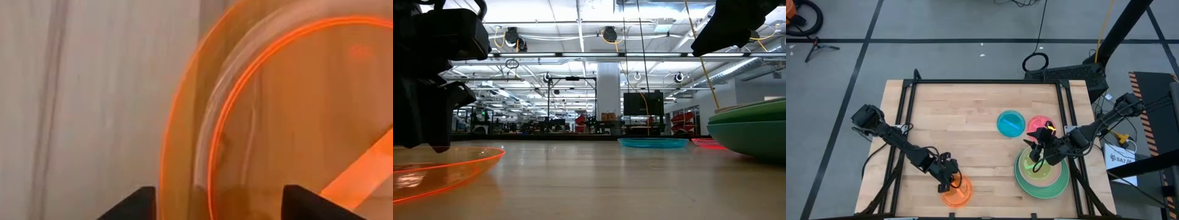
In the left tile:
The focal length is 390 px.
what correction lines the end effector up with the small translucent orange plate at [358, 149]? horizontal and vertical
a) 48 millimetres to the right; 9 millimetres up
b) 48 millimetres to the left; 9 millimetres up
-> a
